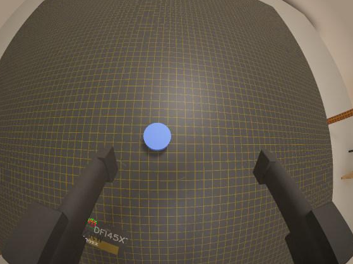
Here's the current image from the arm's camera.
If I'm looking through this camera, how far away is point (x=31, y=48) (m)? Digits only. 0.248
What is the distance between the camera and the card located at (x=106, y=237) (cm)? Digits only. 18.3
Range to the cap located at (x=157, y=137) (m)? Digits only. 0.216
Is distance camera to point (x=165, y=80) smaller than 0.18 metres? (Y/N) N.
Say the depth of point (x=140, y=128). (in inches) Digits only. 9.2
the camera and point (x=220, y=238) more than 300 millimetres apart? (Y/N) N.
